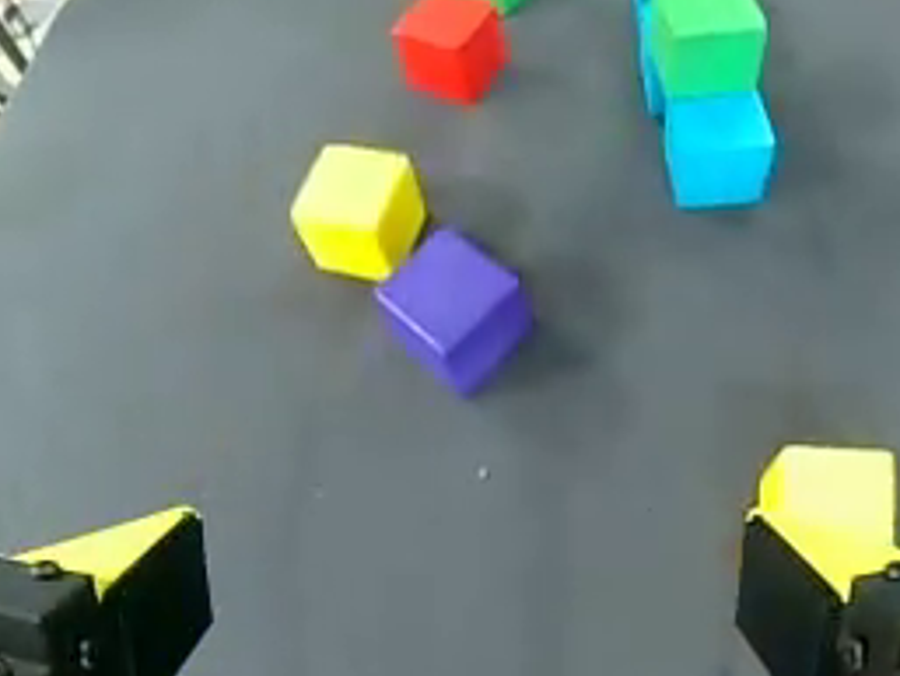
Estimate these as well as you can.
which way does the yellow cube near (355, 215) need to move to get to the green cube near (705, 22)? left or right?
right
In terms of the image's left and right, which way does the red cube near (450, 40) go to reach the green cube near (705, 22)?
right
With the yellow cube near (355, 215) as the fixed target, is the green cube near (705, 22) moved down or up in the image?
down
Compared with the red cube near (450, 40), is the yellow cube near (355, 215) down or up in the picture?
down
